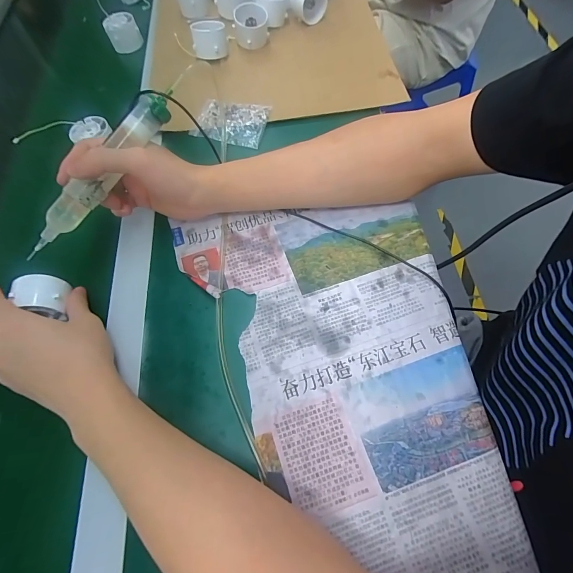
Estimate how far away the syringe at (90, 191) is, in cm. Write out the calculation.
Edge pixels: (164, 99), (28, 260)
True span ~ 19.7 cm
Apparent span = sqrt((164 - 28)**2 + (260 - 99)**2) = 211 px
Focal length ~ 330 px
Distance from the camera = focal length * true span / apparent span = 330 * 19.7 / 211 = 30.8 cm
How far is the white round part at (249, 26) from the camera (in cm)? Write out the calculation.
Edge pixels: (250, 2), (250, 50)
True span ~ 7.4 cm
Apparent span = 50 - 2 = 48 px
Distance from the camera = focal length * true span / apparent span = 330 * 7.4 / 48 = 50.9 cm
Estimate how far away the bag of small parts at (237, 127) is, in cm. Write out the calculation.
Edge pixels: (198, 117), (264, 130)
True span ~ 9.1 cm
Apparent span = sqrt((264 - 198)**2 + (130 - 117)**2) = 67 px
Distance from the camera = focal length * true span / apparent span = 330 * 9.1 / 67 = 44.8 cm
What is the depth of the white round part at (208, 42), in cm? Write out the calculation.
Edge pixels: (208, 19), (208, 60)
True span ~ 6.2 cm
Apparent span = 60 - 19 = 41 px
Distance from the camera = focal length * true span / apparent span = 330 * 6.2 / 41 = 49.9 cm
